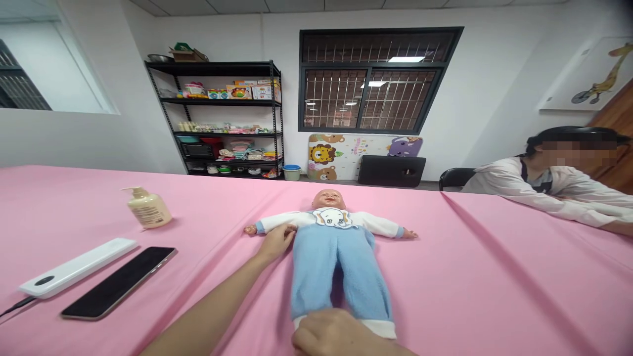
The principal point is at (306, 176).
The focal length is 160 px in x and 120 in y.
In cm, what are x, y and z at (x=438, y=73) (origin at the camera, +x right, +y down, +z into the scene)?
(146.5, -151.7, 174.4)

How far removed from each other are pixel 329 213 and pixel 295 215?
106 millimetres

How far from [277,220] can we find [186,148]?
8.927ft

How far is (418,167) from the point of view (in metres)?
2.48

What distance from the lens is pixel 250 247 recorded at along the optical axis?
419 mm

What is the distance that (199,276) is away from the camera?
335 millimetres

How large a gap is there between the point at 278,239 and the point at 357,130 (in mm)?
2299

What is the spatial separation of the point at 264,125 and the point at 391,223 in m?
2.18

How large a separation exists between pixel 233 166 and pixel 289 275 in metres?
2.48

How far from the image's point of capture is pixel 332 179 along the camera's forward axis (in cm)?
249.2

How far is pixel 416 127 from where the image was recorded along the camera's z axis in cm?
227.9

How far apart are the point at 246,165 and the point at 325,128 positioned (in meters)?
1.37

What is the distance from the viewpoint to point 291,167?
2321 millimetres

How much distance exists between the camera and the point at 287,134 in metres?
2.24

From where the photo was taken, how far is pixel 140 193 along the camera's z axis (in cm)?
47.0

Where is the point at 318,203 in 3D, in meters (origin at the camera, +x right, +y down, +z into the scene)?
(0.041, 0.113, 0.519)

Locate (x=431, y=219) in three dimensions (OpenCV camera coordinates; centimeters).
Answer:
(45.5, 20.0, 57.2)

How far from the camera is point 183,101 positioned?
2.11 m
